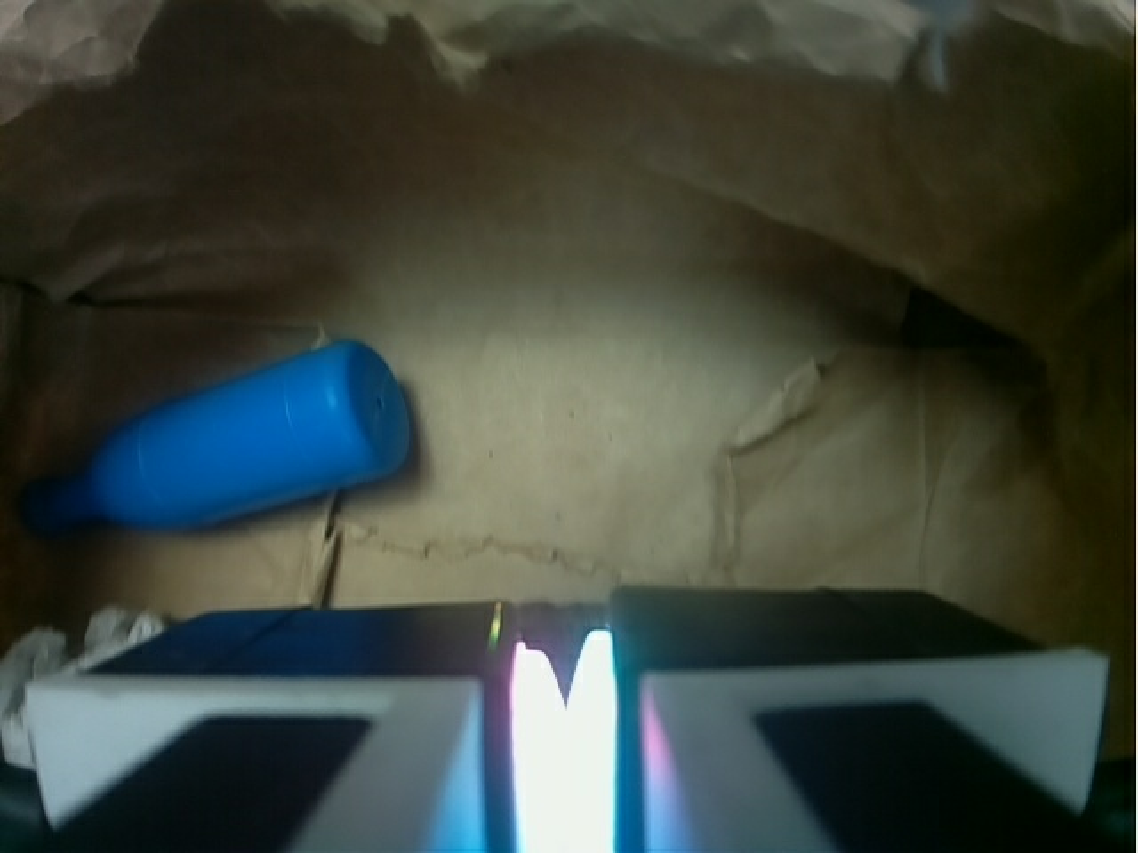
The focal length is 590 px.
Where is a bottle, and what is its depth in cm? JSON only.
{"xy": [310, 425], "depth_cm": 12.6}
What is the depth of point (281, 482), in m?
0.13
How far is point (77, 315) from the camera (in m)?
0.17
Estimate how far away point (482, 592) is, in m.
0.15
